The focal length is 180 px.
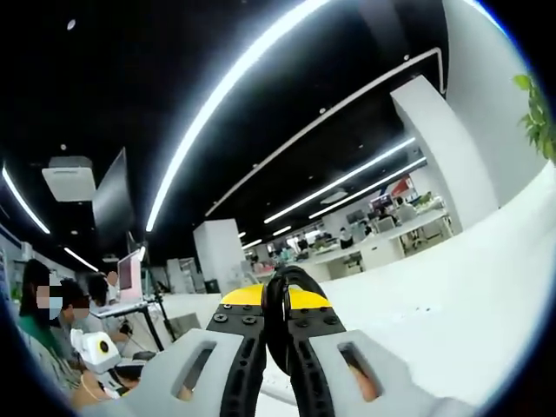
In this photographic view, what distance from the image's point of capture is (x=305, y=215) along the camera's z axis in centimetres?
476.7

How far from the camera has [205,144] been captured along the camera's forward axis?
101.26 inches

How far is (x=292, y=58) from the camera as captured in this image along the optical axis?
5.121 ft

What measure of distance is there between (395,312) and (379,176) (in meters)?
5.093

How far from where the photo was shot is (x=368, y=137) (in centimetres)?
321.4

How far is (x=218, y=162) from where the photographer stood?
3037 mm

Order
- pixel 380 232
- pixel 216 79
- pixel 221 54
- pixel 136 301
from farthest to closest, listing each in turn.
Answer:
1. pixel 380 232
2. pixel 216 79
3. pixel 221 54
4. pixel 136 301

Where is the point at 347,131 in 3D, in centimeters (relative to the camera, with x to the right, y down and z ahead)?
(129.5, -140.3, 297.8)

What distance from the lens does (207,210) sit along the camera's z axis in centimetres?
445.6

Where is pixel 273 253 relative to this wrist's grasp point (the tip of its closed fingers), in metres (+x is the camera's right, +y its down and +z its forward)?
(-0.082, 1.043, 4.302)

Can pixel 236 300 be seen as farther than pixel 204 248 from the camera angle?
No

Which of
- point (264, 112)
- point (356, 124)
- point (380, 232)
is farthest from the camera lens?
point (380, 232)

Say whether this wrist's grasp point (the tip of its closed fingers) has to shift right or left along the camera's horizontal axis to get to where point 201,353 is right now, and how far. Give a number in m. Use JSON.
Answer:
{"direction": "left", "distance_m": 0.039}

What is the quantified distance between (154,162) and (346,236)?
11.357ft

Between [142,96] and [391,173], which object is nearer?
[142,96]

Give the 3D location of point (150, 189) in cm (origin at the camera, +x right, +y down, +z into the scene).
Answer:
(-246.9, -36.8, 301.1)

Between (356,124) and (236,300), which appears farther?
(356,124)

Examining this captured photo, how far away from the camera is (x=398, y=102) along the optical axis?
1.888 meters

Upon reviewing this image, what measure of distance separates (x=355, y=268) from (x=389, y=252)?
1288 millimetres

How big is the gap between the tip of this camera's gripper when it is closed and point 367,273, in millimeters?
905

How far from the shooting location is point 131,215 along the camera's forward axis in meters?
0.583

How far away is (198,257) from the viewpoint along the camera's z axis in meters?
4.913

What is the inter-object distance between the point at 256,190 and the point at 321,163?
1.604 metres

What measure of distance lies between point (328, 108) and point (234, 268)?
4.045 m

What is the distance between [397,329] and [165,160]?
126.40 inches

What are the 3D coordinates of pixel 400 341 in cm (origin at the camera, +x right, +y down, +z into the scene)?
(23.3, 24.9, 21.3)

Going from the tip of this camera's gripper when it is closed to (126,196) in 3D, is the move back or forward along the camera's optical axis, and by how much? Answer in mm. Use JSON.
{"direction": "forward", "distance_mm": 454}
